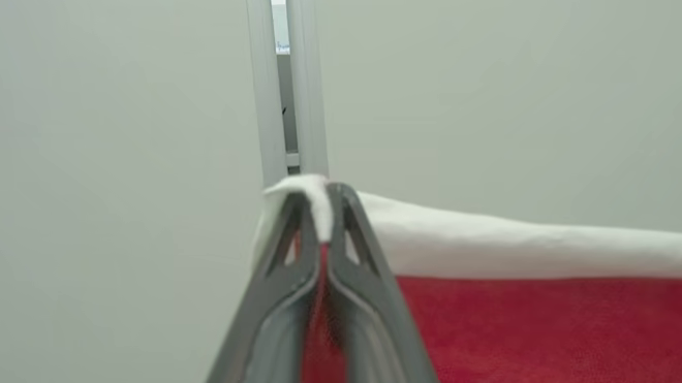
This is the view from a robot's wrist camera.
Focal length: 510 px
Query: The spot at (x=497, y=121) — depth? Round it. Don't use digits.
Result: seventy-three centimetres
Query: quick check: the spot at (x=525, y=189) or the spot at (x=213, y=195) closer to cam?
Result: the spot at (x=213, y=195)
Query: How far into the scene is the spot at (x=457, y=85), counting from the camera? Round it. Don't use digits.
Result: seventy-one centimetres
Query: Find the distance between the spot at (x=176, y=43) and the spot at (x=136, y=379). Round it. Don't use digits.
Result: forty-one centimetres
